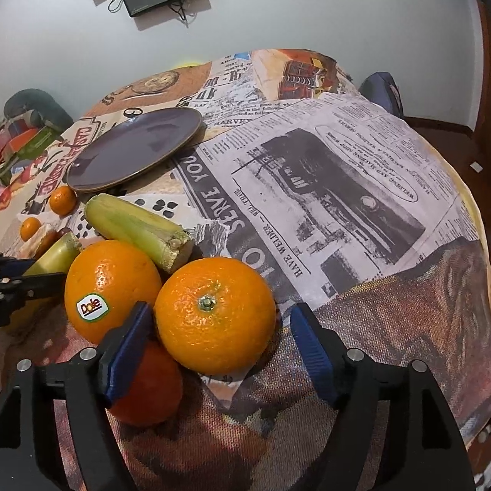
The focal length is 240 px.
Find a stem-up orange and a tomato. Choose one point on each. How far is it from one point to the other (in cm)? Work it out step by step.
Stem-up orange: at (216, 316), depth ≈ 10.0 cm
Tomato: at (147, 386), depth ≈ 8.9 cm
Difference in the image plane ≈ 4.4 cm
Depth difference = 10.0 − 8.9 = 1.1 cm
Distance = √(difference in the image plane² + depth difference²) = √(4.4² + 1.1²) = 4.5 cm
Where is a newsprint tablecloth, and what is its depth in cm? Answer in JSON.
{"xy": [363, 208], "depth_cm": 15.5}
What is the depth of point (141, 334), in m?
0.093
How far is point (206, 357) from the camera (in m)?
0.098
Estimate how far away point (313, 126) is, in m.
0.224
